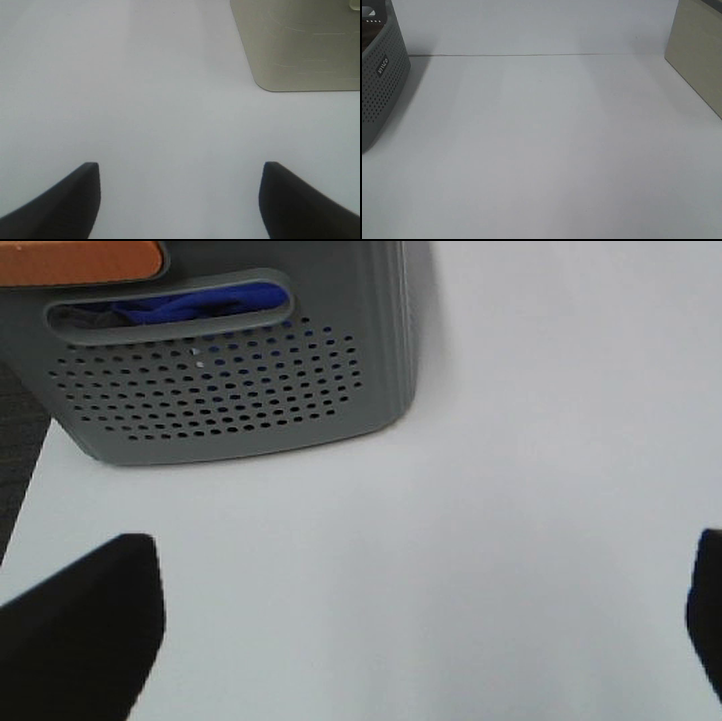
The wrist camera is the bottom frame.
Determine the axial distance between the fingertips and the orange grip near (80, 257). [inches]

8.0

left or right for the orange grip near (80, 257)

left

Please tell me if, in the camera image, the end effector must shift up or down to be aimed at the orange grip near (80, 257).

up

